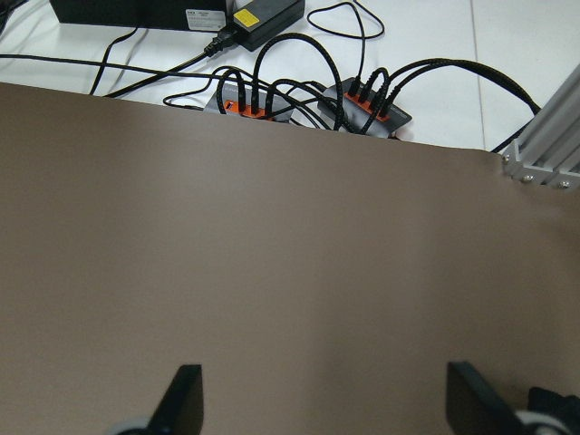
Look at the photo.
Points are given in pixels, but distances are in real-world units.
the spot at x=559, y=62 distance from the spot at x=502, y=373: 45.9 cm
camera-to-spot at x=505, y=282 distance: 34.4 cm
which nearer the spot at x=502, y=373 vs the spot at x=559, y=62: the spot at x=502, y=373
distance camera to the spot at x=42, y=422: 27.4 cm
